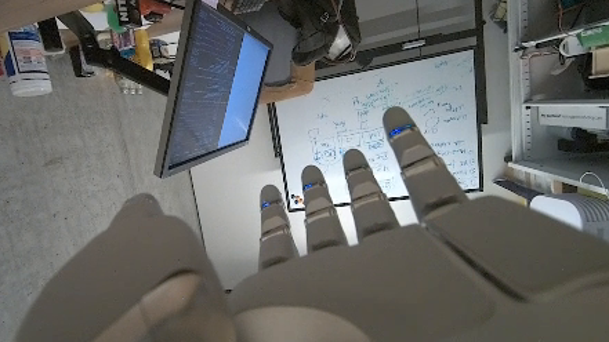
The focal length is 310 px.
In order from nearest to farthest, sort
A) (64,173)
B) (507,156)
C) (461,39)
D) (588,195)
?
(64,173) → (588,195) → (461,39) → (507,156)

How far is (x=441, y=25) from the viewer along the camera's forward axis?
212.8 cm

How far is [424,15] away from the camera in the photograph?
6.950 ft

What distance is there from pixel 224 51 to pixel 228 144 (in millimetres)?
339

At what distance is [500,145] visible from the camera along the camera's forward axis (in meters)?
2.28

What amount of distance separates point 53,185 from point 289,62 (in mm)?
1340

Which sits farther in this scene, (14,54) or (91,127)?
(91,127)

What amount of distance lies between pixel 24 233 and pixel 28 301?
0.717 ft

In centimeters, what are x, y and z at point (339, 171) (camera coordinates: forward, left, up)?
(211.9, -21.1, -0.3)

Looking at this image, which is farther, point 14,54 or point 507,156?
point 507,156

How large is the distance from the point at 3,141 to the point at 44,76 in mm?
284

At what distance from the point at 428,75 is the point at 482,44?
0.981ft

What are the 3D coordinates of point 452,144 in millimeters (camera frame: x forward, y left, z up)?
(2056, -875, 153)

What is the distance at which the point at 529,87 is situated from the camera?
2.04 meters

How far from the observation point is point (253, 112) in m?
1.22

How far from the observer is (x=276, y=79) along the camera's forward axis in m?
1.82

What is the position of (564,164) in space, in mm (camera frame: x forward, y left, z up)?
(1898, -1351, 32)

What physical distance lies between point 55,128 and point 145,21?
56.2 centimetres

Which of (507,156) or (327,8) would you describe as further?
(507,156)

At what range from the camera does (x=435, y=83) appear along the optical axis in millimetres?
1986

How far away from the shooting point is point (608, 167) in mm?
1720

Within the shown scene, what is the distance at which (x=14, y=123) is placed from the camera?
0.93 meters

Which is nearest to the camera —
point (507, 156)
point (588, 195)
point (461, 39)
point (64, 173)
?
point (64, 173)
